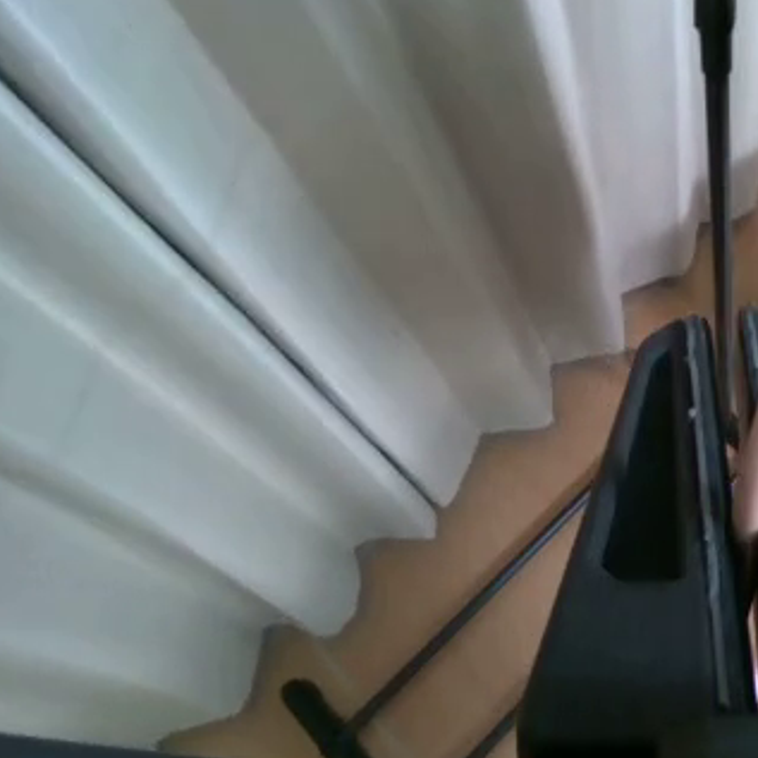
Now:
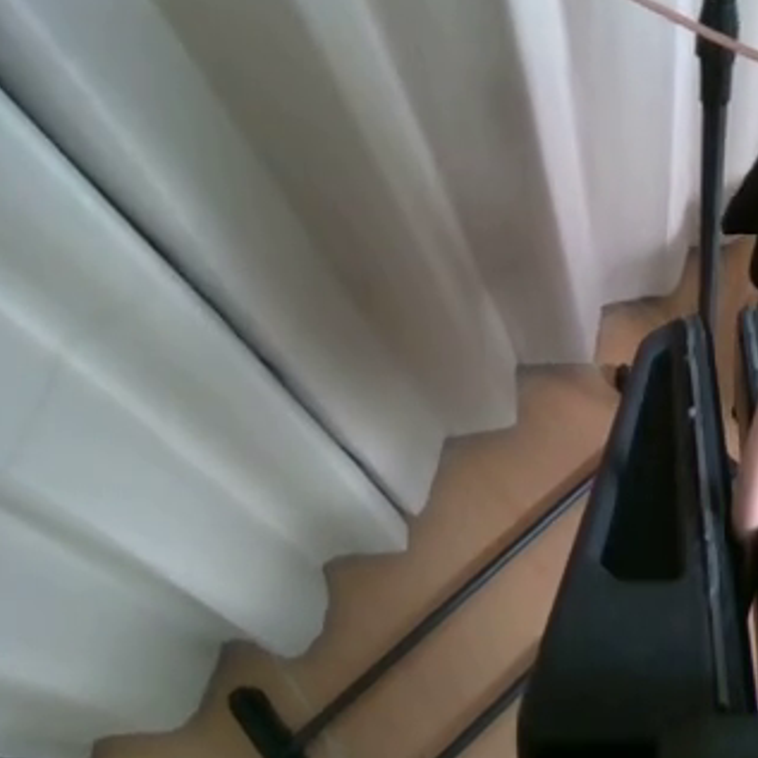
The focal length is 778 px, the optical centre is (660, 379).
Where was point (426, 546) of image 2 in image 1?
[461, 536]
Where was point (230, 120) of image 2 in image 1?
[246, 114]
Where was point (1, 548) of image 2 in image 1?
[54, 541]
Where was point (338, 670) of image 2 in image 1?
[381, 656]
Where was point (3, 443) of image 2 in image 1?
[50, 437]
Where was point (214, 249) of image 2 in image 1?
[237, 241]
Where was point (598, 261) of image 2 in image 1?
[615, 247]
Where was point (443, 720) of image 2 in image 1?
[485, 700]
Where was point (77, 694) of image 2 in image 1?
[134, 683]
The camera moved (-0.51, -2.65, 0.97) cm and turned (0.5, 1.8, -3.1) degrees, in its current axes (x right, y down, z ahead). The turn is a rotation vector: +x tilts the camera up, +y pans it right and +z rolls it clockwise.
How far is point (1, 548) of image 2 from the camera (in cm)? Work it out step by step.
Same point in image 1: (54, 541)
Lens distortion: too large to triangulate
Estimated depth ≈ 70.3 cm
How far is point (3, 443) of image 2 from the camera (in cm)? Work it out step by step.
Same point in image 1: (50, 437)
Lens distortion: too large to triangulate
Estimated depth ≈ 62.7 cm
